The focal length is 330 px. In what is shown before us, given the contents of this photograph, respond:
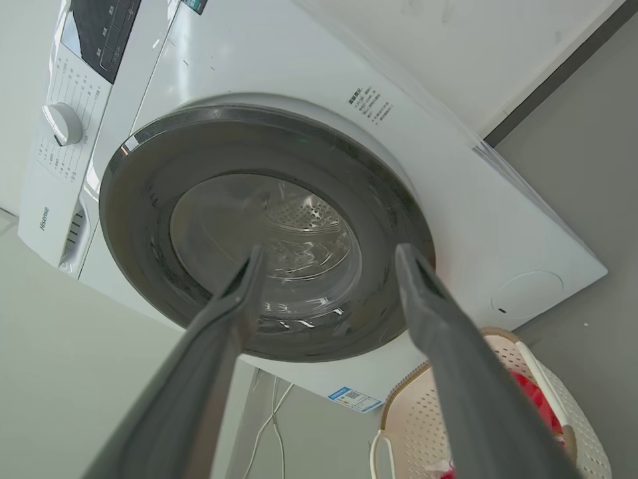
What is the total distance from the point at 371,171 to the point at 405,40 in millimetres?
694

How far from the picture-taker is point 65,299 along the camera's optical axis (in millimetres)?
1295

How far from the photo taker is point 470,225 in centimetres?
47.5

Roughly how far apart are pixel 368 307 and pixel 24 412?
3.819ft

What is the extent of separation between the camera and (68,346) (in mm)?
1184

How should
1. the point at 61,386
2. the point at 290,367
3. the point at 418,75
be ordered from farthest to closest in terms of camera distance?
1. the point at 61,386
2. the point at 418,75
3. the point at 290,367

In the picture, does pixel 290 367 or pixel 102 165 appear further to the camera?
pixel 290 367

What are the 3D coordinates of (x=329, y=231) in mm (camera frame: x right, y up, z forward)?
(17, 15, 567)

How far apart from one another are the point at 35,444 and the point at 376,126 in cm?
130.0

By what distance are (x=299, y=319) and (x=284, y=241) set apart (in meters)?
0.151

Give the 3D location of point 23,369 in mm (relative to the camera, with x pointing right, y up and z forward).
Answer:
(-967, -426, 1069)

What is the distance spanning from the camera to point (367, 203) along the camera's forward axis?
0.397 m

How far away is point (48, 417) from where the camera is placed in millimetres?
1019

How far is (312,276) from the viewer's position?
61.9 cm

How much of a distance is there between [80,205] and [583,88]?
1.127 m

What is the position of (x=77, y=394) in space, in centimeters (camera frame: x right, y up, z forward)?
(-80.8, -51.7, 110.0)

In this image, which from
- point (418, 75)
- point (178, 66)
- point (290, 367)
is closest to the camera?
point (178, 66)

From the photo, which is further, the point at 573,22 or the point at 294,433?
the point at 294,433

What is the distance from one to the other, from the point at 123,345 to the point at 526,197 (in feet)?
4.661

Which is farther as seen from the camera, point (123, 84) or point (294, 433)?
point (294, 433)

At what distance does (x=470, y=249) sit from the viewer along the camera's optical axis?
1.640ft

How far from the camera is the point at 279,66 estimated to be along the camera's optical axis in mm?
374

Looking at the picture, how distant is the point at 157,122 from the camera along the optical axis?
364mm
